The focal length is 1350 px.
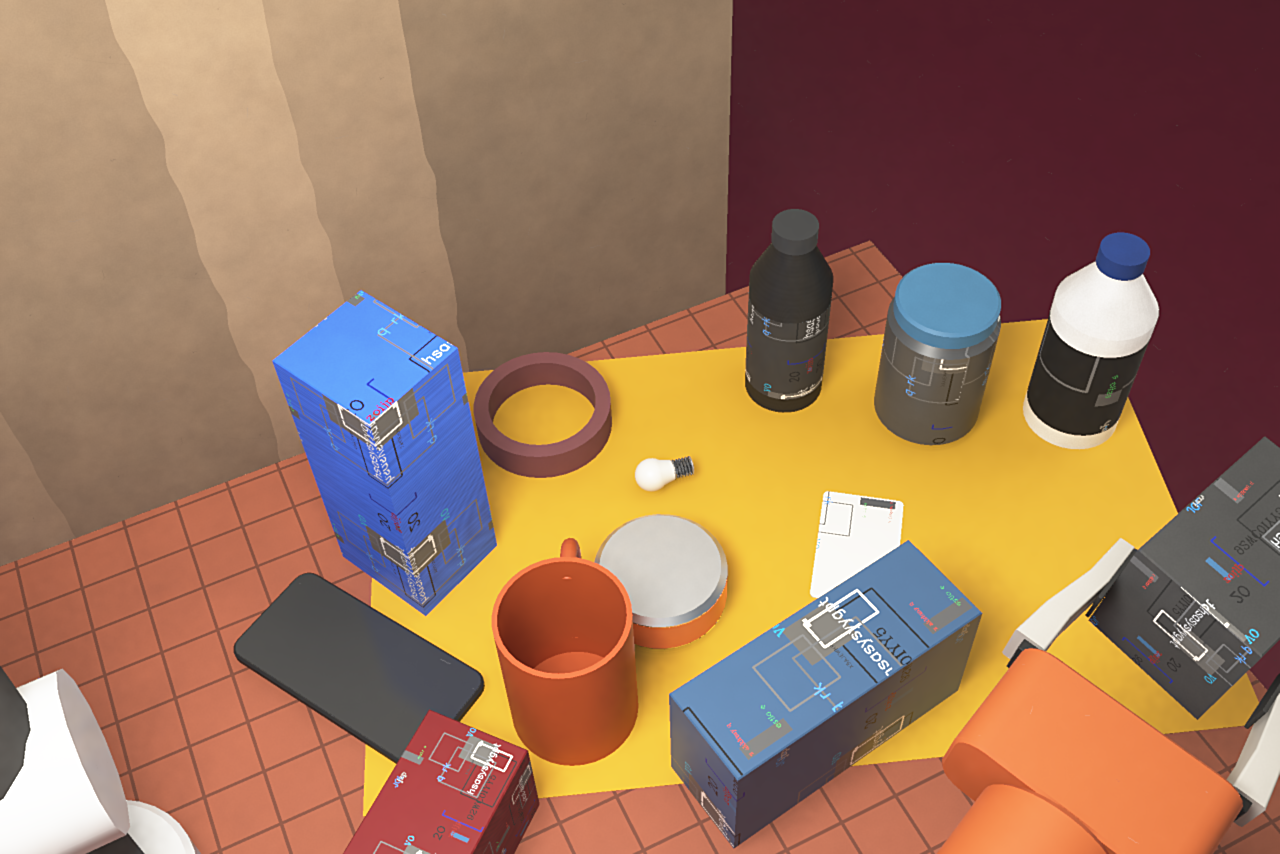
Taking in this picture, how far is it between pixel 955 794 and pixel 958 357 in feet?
0.90

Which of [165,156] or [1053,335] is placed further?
[165,156]

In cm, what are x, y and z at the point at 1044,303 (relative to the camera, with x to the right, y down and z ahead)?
(68.7, -21.0, 228.5)

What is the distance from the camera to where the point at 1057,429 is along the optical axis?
36.68 inches

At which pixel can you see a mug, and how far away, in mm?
[567, 636], 831 mm

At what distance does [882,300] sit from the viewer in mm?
1039

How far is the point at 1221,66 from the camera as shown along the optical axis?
2682 millimetres

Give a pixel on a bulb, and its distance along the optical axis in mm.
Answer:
(662, 472), 915 mm

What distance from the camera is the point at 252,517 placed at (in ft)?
3.04

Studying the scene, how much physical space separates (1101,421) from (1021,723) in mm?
382

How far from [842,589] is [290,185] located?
0.60 meters

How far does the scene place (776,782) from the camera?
2.410ft

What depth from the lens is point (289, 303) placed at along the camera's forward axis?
1197 mm

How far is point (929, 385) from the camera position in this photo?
0.89 meters

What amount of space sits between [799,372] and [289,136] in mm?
458

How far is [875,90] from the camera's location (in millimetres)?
2668

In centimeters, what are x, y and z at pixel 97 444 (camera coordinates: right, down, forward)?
(-48.9, 1.6, 121.3)

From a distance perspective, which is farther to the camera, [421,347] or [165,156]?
[165,156]

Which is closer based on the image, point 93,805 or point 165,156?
point 93,805
